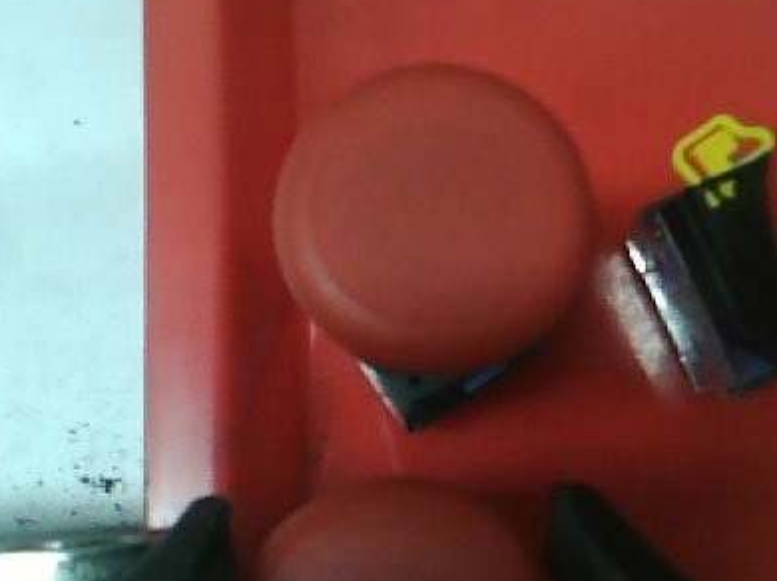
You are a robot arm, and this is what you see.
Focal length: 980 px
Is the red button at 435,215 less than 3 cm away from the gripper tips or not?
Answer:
no
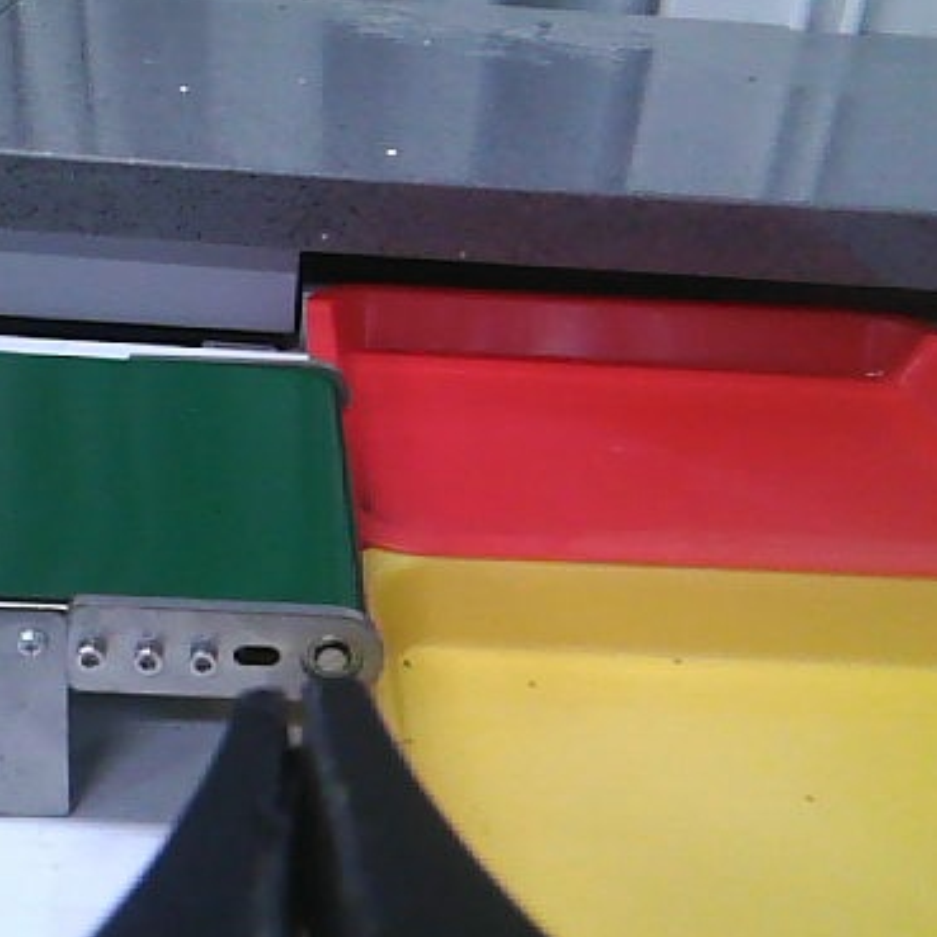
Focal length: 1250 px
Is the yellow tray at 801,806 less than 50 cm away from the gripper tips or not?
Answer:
yes
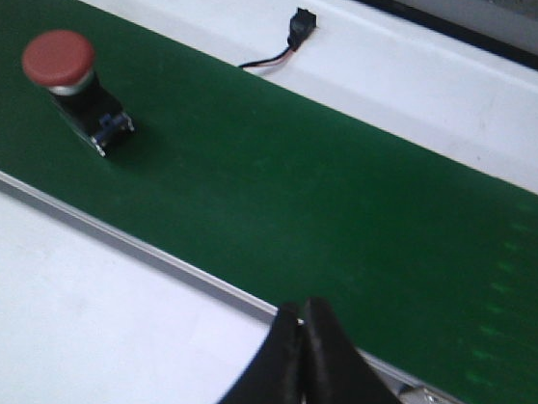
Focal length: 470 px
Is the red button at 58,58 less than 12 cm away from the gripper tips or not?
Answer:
no
